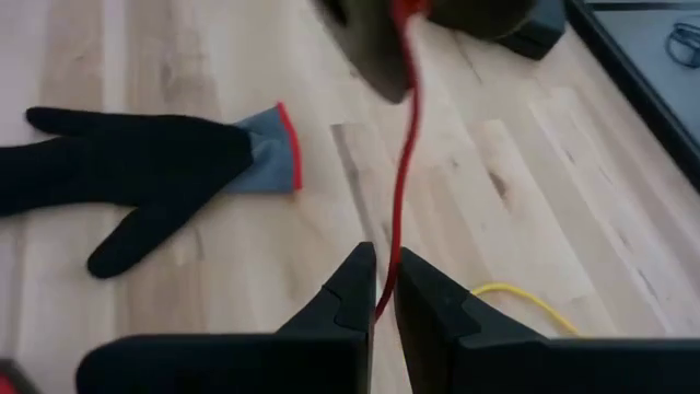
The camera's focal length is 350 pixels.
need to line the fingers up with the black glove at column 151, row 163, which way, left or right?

Left, judging by the image.

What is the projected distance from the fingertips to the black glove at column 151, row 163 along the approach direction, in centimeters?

Around 15.1 cm forward.

